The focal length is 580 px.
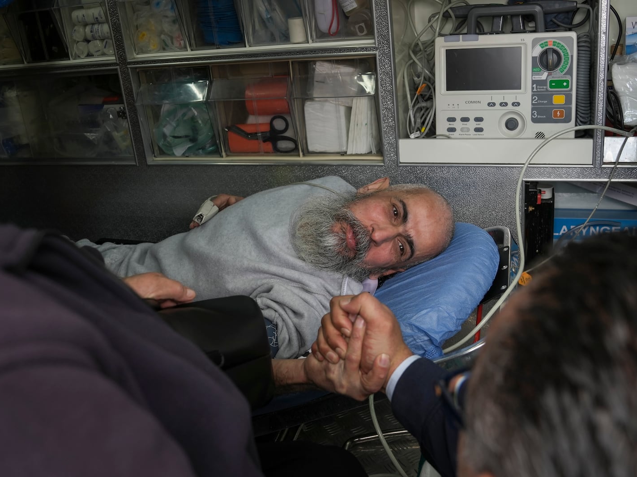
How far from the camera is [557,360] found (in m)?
0.45

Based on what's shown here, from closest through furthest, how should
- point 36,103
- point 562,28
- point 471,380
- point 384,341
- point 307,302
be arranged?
point 471,380 < point 384,341 < point 307,302 < point 562,28 < point 36,103

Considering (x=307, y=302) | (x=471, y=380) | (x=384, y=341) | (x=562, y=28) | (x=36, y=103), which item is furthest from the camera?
(x=36, y=103)

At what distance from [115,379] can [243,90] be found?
1802 mm

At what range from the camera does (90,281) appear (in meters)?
0.57

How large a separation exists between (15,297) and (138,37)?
2.03 metres

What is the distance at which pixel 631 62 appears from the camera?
69.3 inches

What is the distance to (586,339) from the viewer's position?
0.44 metres

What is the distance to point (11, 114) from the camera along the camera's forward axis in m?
2.67

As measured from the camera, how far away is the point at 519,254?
199 centimetres

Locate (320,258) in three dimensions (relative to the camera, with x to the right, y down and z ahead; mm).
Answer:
(7, 61, 1730)

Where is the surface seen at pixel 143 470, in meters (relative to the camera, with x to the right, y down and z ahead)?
(-0.14, 0.18, 0.46)

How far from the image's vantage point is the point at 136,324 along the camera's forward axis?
0.58m

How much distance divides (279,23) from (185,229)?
963mm

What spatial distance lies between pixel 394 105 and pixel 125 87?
1100 mm

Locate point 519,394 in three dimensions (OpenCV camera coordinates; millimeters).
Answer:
(163, 126, 464)

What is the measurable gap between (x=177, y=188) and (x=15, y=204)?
99cm

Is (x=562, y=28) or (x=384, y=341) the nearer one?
(x=384, y=341)

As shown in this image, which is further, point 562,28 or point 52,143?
point 52,143

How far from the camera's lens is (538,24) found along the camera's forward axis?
1.83 meters

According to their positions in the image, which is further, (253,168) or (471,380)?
(253,168)

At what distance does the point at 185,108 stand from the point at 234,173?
35cm

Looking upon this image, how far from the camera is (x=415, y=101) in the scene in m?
2.04
